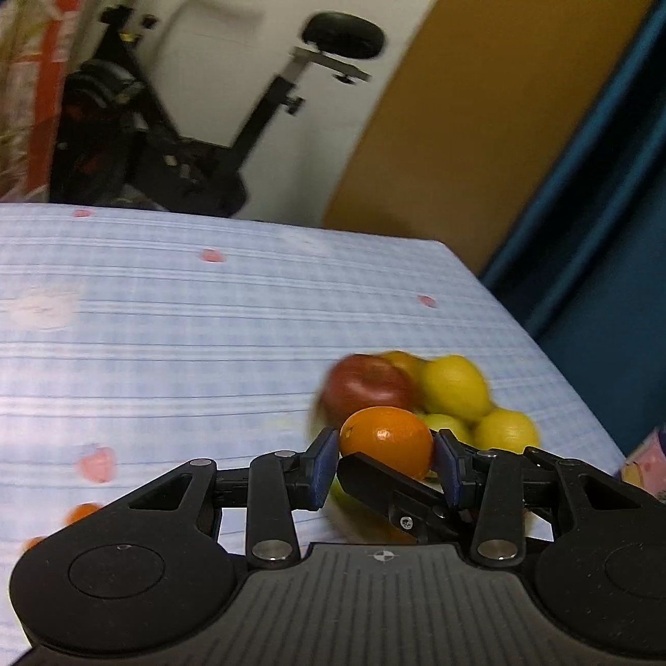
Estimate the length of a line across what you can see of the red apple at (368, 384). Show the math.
True size ≈ 5.8 cm
Endpoints: (322, 395), (409, 376)
Size in the image = √((409 − 322)² + (395 − 376)²) = 89 px
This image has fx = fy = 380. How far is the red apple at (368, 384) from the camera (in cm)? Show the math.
Depth = focal length × true size ÷ size in the image = 380 × 5.8 ÷ 89 = 24.8 cm
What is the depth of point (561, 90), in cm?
49.1
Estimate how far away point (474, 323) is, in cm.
48.6
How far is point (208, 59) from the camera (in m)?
0.89
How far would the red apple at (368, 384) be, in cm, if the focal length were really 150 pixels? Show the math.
Depth = focal length × true size ÷ size in the image = 150 × 5.8 ÷ 89 = 9.8 cm
